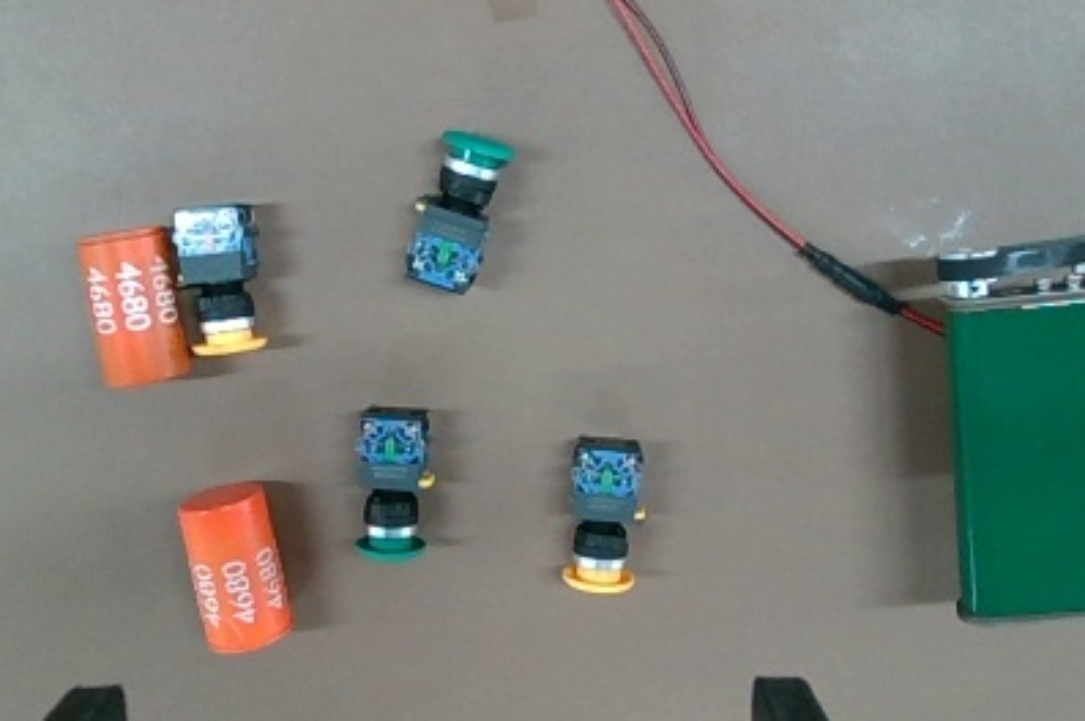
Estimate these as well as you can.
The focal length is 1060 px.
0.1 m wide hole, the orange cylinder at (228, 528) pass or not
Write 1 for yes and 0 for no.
1
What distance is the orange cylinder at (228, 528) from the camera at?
55.3 cm
